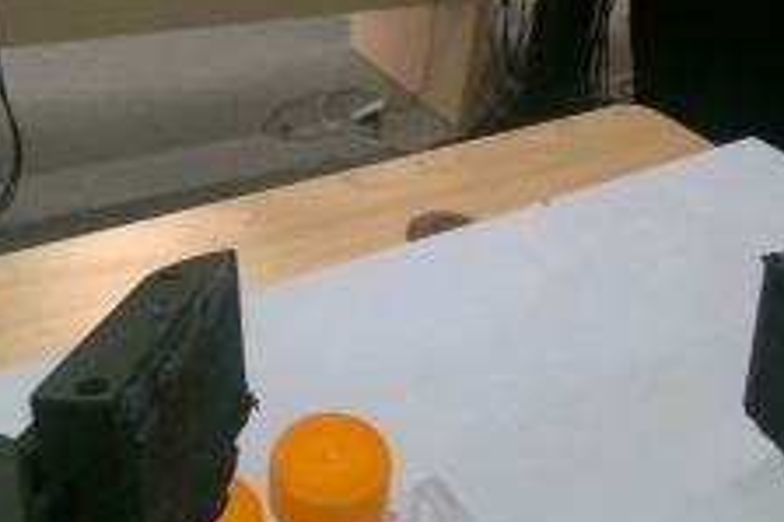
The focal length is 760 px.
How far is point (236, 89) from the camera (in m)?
2.020
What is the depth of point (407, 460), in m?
0.280
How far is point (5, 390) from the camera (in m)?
0.283
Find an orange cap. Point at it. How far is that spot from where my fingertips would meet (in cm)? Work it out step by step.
Where the fingertips would meet: at (483, 341), depth ≈ 11.4 cm
Orange cap: at (330, 457), depth ≈ 12.8 cm
Forward = object depth - fingertip depth = 12.8 - 11.4 = 1.4 cm
Right of the fingertips ≈ -2.4 cm
Down from the fingertips ≈ 2.0 cm
Distance = √(forward² + right² + down²) = √(1.4² + (-2.4)² + 2.0²) = 3.4 cm
